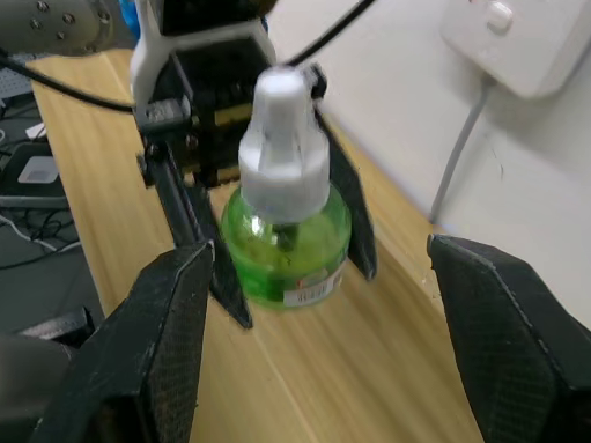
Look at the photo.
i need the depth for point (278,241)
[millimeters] Estimated at 144 millimeters.
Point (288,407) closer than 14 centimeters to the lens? No
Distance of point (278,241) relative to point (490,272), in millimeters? roughly 76 millimeters
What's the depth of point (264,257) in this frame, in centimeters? I'd estimate 14.6 centimeters.
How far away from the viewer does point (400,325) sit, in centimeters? Depth: 36.2 centimeters.
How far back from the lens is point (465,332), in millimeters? Somewhere near 89 millimeters.
